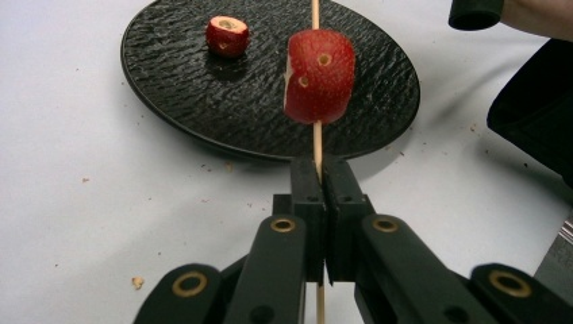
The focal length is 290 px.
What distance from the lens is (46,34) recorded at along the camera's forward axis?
0.211 metres

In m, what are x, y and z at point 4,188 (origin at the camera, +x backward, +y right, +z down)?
(-0.137, -0.133, 0.012)

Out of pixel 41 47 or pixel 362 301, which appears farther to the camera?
pixel 41 47

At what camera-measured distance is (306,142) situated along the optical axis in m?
0.166

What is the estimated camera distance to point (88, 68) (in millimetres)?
197

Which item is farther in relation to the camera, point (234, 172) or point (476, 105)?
point (476, 105)

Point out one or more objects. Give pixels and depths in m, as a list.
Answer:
- black plate (168, 101): 0.162 m

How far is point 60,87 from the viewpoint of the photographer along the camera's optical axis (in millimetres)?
182

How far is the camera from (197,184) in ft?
0.513

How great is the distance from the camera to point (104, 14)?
23.9 centimetres

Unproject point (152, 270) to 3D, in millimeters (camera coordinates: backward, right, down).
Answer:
(-127, -58, 47)

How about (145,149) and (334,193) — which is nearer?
(334,193)

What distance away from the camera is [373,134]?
17.6cm

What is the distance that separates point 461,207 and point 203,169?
6.12 inches

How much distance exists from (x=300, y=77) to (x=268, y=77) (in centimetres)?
12.1

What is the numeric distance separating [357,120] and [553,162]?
0.128 metres

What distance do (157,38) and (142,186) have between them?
0.365ft

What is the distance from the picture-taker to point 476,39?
0.334 m
